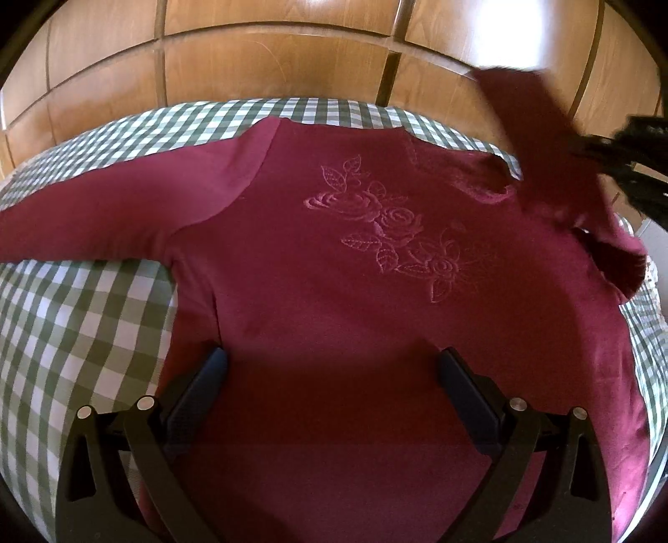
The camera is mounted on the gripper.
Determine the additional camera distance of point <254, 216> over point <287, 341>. Just about 1.5 inches.
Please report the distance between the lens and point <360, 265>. Maybe 5.0 inches.
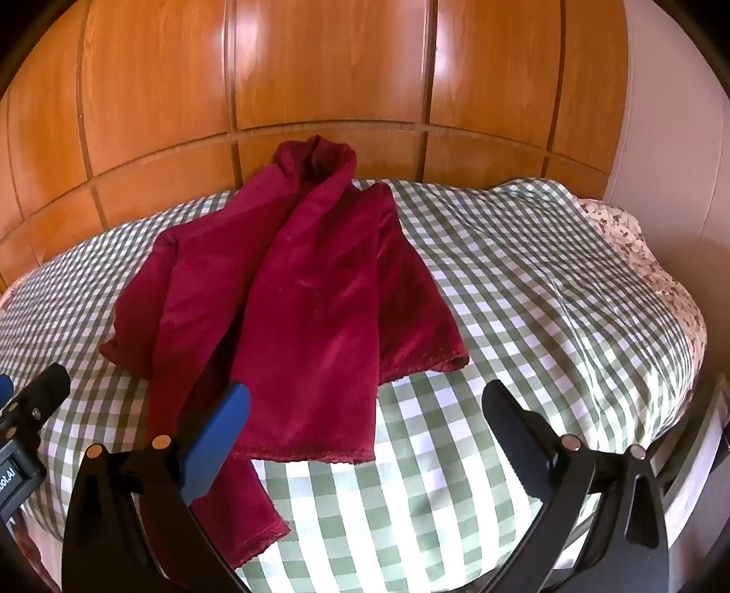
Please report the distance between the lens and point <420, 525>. Maybe 5.3 inches.
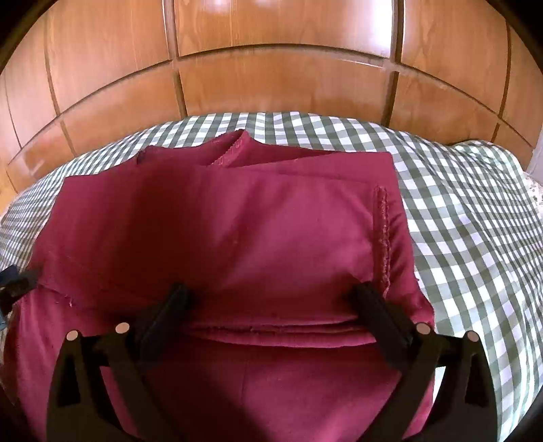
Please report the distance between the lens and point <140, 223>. Maybe 5.6 inches.
